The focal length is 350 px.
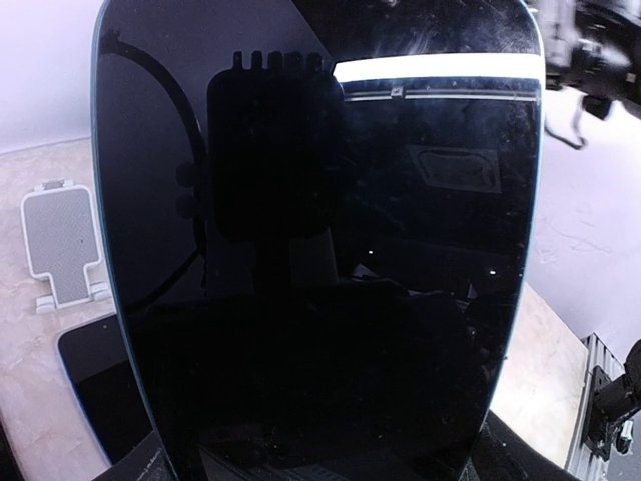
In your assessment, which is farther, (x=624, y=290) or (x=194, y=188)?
(x=624, y=290)

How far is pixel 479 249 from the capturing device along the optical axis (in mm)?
55

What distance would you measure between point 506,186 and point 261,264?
1.62 inches

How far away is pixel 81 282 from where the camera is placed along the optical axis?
0.242 meters

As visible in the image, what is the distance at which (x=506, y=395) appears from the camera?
1.182ft

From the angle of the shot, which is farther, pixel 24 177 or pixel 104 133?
pixel 24 177

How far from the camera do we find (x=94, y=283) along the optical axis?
26.1 cm

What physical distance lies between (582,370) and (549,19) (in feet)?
1.862

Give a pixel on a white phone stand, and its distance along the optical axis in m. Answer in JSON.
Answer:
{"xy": [62, 235], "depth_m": 0.234}

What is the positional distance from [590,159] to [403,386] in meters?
0.681

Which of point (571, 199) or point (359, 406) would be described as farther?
point (571, 199)

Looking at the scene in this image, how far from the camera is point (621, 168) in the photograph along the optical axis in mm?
470

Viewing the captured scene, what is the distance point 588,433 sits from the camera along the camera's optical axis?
1.135 ft

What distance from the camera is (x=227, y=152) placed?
0.157 ft

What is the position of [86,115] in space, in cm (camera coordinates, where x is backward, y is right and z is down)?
(-39.0, -32.2, -17.2)

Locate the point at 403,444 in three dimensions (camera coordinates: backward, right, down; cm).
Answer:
(-6.6, 1.7, 4.3)

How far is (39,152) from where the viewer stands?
0.333 metres

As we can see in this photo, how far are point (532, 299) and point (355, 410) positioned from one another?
620mm
